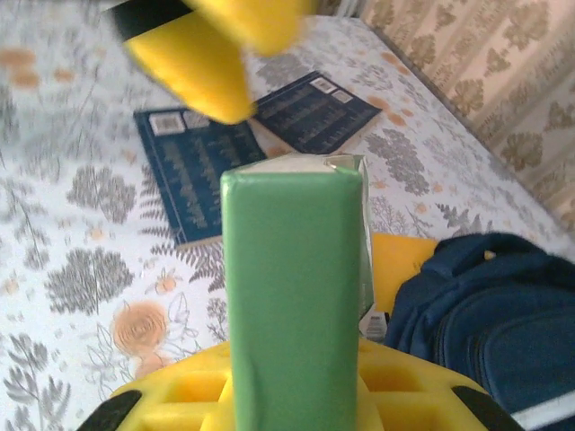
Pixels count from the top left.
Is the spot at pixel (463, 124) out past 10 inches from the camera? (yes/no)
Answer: yes
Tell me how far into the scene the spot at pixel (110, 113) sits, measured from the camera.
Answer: around 0.396 meters
